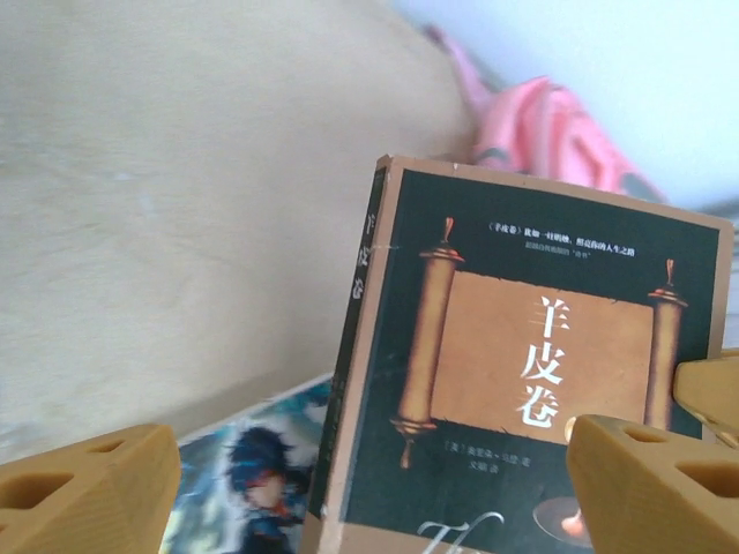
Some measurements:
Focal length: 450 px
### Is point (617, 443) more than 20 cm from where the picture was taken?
no

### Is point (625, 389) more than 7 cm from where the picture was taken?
yes

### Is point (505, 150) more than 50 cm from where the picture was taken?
no

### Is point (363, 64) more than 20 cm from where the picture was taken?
yes

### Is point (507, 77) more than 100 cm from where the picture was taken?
no

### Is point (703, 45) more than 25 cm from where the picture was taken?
yes

